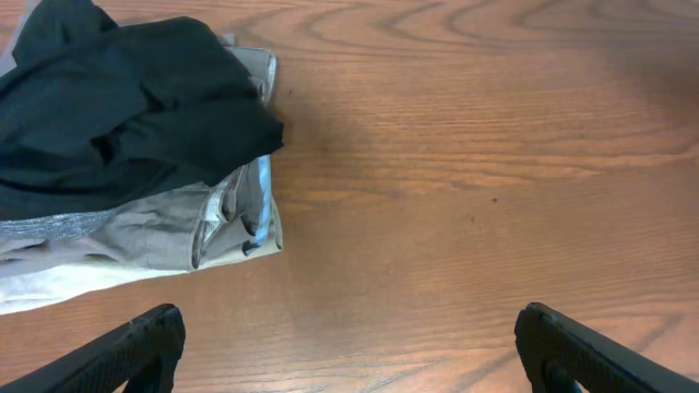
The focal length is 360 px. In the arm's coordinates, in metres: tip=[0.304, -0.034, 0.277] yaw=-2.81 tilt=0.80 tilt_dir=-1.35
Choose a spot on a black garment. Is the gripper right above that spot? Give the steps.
Black garment: pixel (134, 118)
Going straight down, the gripper lands at: (318, 321)
Error right in the picture ≈ -0.144 m
Error up in the picture ≈ 0.138 m
Picture right, in the arm's axes = (cos(yaw), sin(yaw)) = (cos(-2.81), sin(-2.81)) = (-0.946, -0.326)
Picture up, in the arm's axes = (-sin(yaw), cos(yaw)) = (0.326, -0.946)
Move = error right × picture right + error up × picture up = -0.144 × (-0.946, -0.326) + 0.138 × (0.326, -0.946) = (0.181, -0.084) m
New position = tip + move = (0.304, -0.034) + (0.181, -0.084) = (0.485, -0.118) m
Distance to move = √(0.181² + (-0.084)²) = 0.200 m
Lined up (within 0.02 m)? 0.200 ≥ 0.02, so no
